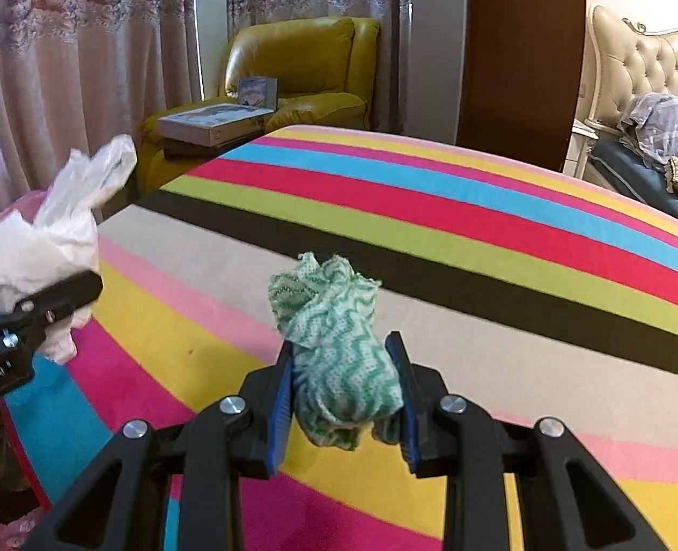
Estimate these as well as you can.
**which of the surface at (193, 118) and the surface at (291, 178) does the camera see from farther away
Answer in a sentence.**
When the surface at (193, 118) and the surface at (291, 178) are compared by camera distance, the farther is the surface at (193, 118).

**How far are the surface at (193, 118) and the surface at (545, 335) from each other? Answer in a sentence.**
As the crow flies, the surface at (193, 118) to the surface at (545, 335) is 122.9 centimetres.

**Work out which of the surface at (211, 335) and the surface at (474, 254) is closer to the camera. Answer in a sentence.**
Between the surface at (211, 335) and the surface at (474, 254), the one more in the foreground is the surface at (211, 335).

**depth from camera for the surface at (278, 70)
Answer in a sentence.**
The surface at (278, 70) has a depth from the camera of 136.2 centimetres.

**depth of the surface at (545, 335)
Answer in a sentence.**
The depth of the surface at (545, 335) is 17.7 centimetres.

